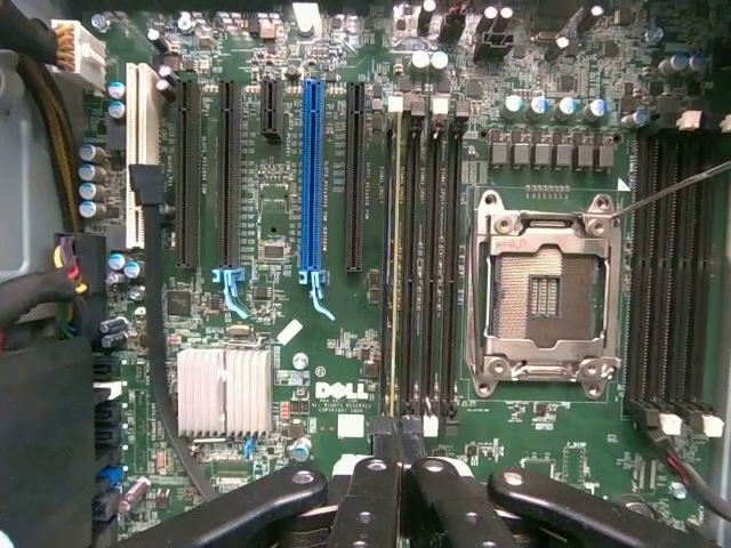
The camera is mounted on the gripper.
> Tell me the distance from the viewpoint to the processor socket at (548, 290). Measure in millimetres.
approximately 224 mm
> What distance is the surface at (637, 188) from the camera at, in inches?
approximately 8.7 in
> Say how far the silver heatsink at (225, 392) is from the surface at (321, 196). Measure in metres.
approximately 0.107 m
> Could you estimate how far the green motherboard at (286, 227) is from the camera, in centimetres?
approximately 22.4 cm
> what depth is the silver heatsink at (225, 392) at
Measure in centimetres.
approximately 22.0 cm
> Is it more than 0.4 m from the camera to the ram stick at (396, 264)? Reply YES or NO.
NO
